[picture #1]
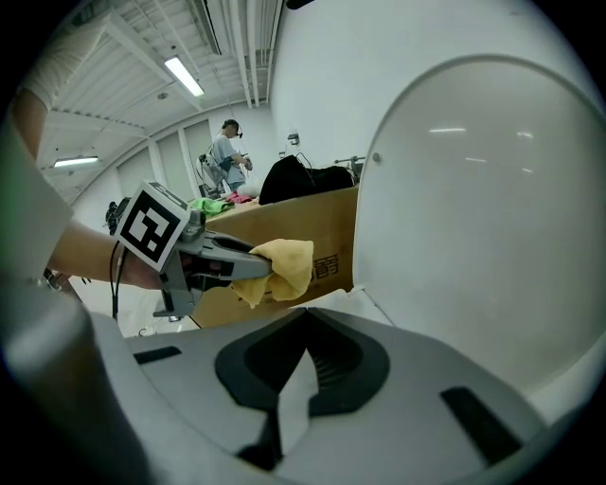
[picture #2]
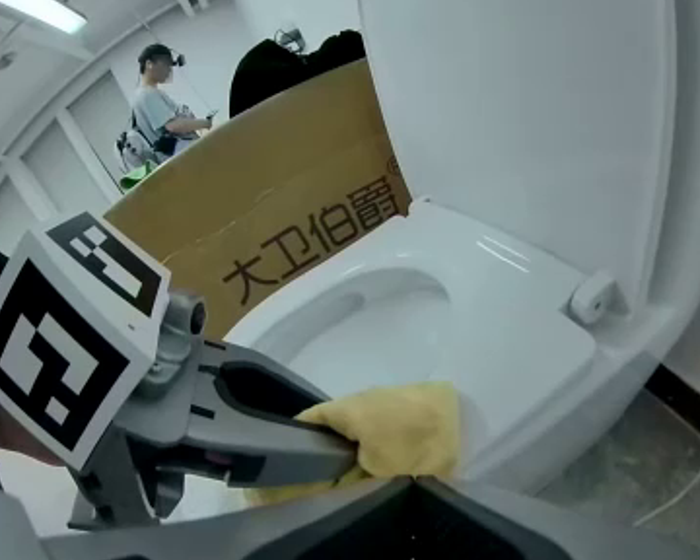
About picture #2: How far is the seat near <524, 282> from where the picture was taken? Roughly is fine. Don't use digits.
twenty-one centimetres
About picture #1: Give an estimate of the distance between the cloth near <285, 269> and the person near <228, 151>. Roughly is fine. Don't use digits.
one hundred eighty-three centimetres
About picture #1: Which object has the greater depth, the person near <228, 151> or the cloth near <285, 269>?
the person
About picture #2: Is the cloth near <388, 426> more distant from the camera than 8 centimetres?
yep
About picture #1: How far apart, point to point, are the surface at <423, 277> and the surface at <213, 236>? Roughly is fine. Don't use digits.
thirty centimetres
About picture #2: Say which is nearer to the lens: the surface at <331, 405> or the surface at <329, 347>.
the surface at <331, 405>
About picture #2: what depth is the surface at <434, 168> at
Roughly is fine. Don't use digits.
thirty-five centimetres
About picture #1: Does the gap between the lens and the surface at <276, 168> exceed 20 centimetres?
yep
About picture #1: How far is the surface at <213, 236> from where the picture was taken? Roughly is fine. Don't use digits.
nineteen centimetres
